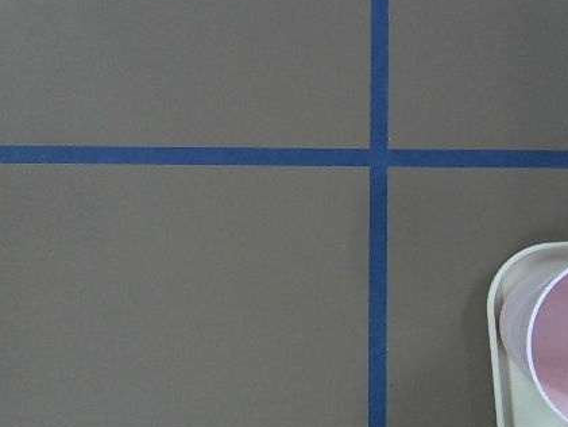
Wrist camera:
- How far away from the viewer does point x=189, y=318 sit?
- around 0.350 meters
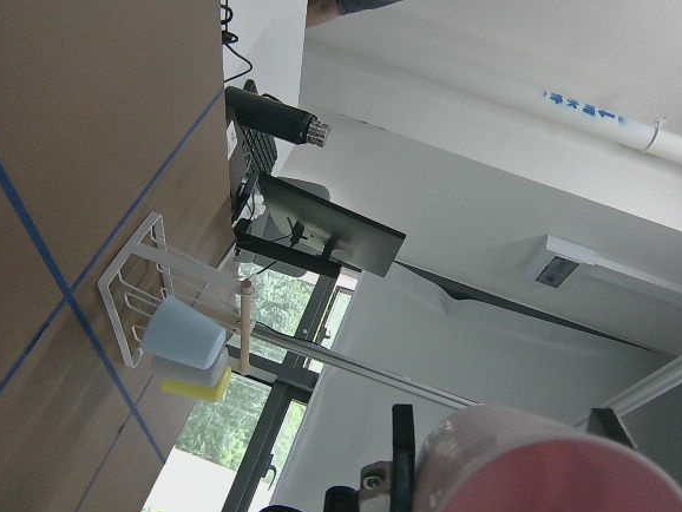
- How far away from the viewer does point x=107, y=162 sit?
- around 0.601 meters
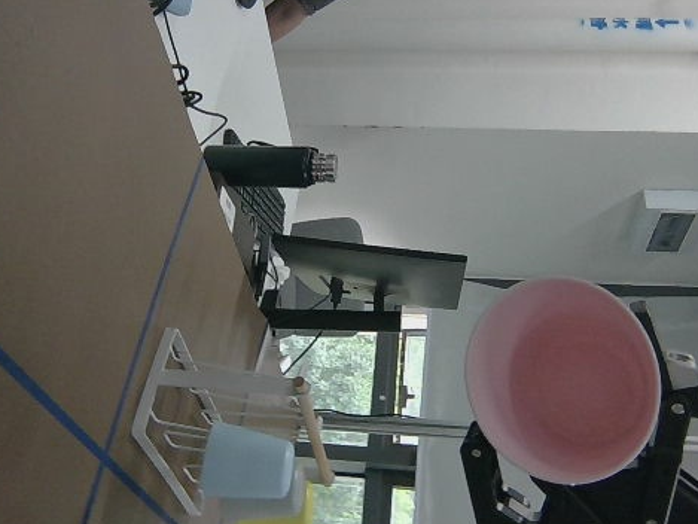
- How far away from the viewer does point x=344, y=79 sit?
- around 2.631 meters
